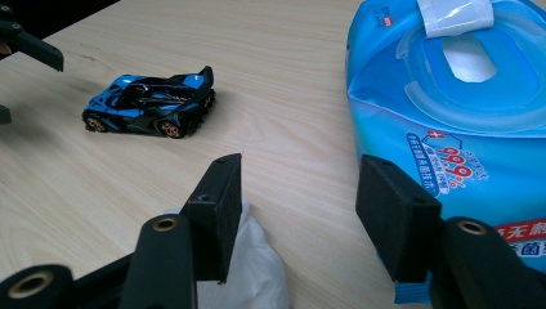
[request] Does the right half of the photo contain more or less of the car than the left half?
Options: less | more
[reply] less
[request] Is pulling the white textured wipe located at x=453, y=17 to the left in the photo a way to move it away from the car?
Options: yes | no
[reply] no
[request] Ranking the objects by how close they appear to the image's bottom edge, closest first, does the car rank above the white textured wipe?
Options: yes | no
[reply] yes
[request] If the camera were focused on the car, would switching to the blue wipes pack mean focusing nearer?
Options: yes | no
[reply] yes
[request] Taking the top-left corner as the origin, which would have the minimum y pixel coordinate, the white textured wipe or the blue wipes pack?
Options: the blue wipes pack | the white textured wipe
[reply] the white textured wipe
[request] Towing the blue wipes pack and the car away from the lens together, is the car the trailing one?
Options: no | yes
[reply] no
